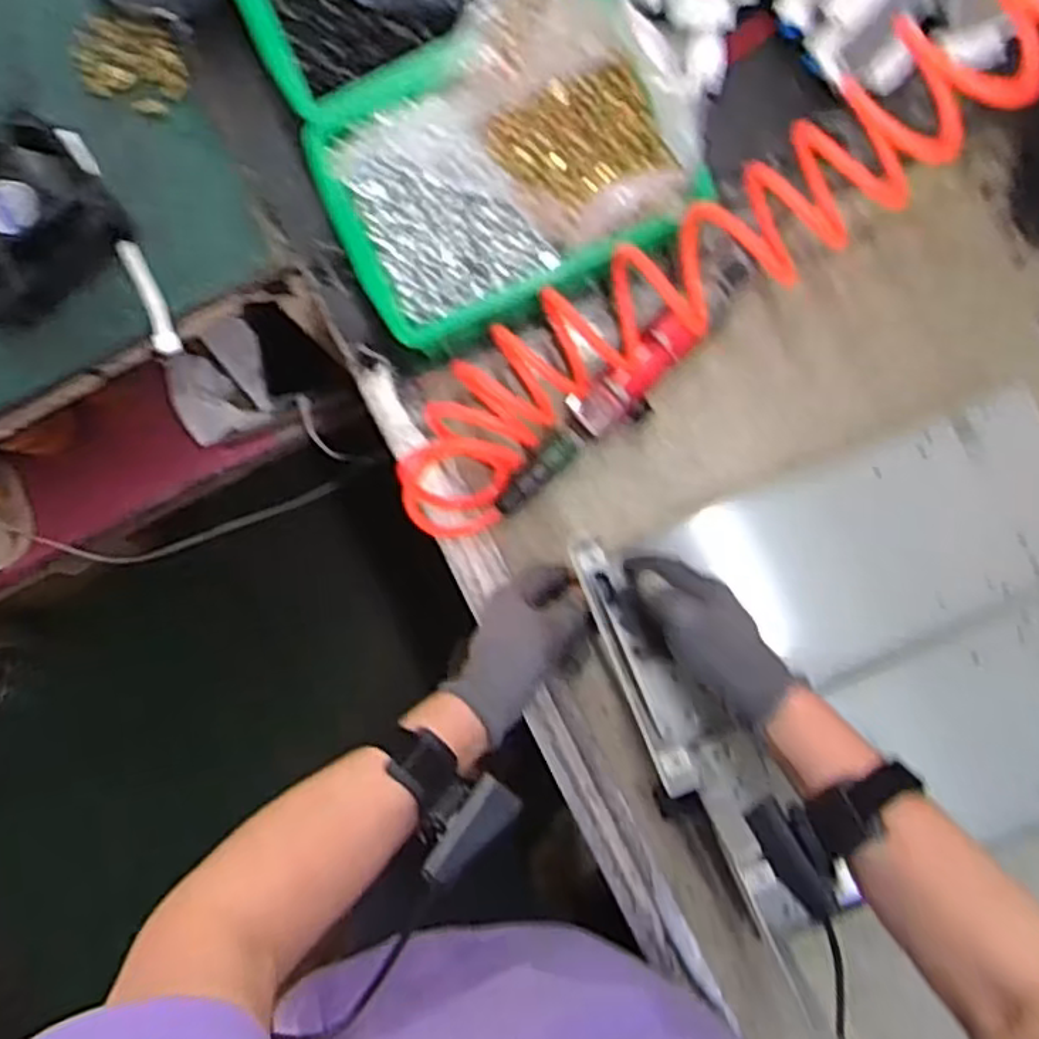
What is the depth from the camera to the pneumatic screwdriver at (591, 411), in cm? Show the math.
Opposite edges: (686, 328), (506, 514)
Real span parallel to the image plane ≈ 19.5 cm
Span in pixels = √((686 - 506)² + (514 - 328)²) = 259 px
Focal length ≈ 860 px
Distance from the camera = focal length × real span / span in pixels = 860 × 19.5 / 259 = 64.7 cm
